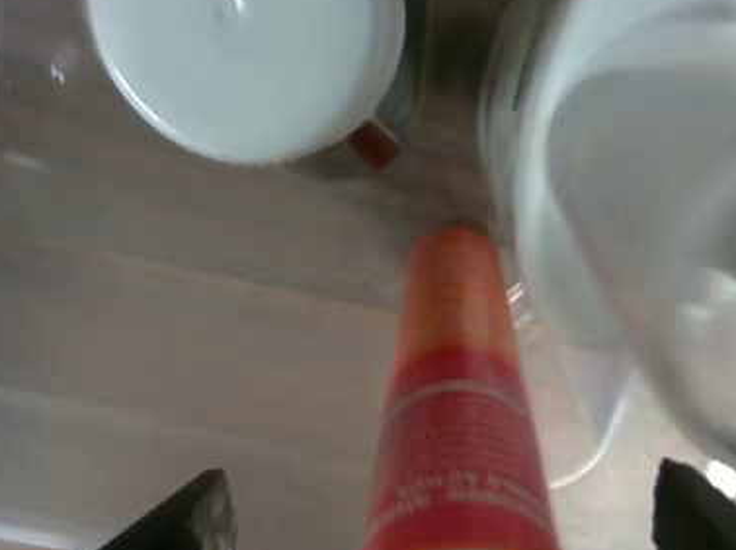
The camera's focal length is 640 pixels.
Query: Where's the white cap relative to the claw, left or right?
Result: left
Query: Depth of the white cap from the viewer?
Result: approximately 6.0 cm
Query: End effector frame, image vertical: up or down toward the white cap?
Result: up
